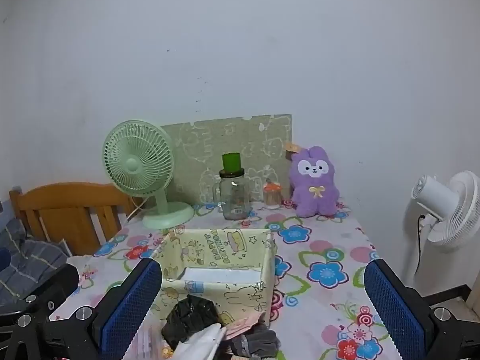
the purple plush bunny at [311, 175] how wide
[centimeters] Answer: Roughly 12.5 centimeters.
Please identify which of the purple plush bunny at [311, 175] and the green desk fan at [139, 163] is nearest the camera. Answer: The closer one is the green desk fan.
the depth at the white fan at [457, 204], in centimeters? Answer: Estimated at 59.8 centimeters.
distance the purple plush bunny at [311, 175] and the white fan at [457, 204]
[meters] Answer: Just about 0.499 meters.
